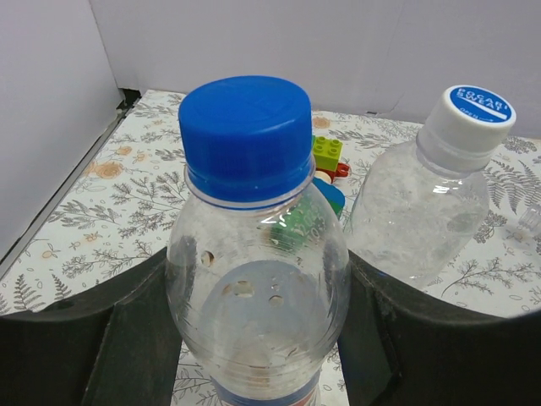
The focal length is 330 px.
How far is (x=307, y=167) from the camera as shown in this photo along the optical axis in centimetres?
7.6

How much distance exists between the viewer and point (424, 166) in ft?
0.49

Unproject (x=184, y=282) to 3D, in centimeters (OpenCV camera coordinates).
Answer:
(-2.2, 2.1, 9.2)

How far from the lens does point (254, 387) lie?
101 millimetres

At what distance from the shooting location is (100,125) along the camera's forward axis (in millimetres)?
509

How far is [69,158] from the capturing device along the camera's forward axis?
449 mm

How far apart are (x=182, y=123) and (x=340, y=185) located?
13.77 inches

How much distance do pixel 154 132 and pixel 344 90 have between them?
28.1 cm

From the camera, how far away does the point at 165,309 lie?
107mm

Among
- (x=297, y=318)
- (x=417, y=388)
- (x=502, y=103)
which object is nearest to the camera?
(x=417, y=388)

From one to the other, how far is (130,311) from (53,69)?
1.430 ft

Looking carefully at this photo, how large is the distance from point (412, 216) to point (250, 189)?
11.5cm

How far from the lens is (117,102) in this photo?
550mm

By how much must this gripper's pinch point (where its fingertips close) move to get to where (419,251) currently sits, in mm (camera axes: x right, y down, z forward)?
(82, 6, 22)

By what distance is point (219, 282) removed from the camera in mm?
83

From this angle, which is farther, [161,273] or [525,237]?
[525,237]

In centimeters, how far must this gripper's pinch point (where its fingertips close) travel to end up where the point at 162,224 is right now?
22.7

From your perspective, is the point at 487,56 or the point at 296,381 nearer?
the point at 296,381

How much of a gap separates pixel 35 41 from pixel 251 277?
43.3 centimetres

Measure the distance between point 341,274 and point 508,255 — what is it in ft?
1.10

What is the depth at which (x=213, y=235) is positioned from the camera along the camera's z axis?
0.263 ft

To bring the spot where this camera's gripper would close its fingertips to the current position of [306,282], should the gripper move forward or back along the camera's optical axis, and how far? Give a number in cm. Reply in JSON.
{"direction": "back", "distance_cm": 6.3}

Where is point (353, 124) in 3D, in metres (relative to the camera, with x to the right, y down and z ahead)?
(0.132, -0.119, 0.484)

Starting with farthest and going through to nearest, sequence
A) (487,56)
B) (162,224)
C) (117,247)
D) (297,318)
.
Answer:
(487,56) > (162,224) > (117,247) > (297,318)

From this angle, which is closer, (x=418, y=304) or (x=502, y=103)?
(x=418, y=304)

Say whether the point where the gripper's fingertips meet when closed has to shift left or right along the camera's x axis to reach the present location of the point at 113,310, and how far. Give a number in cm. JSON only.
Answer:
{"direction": "left", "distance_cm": 3.1}

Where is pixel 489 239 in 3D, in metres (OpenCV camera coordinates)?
(0.242, 0.036, 0.353)
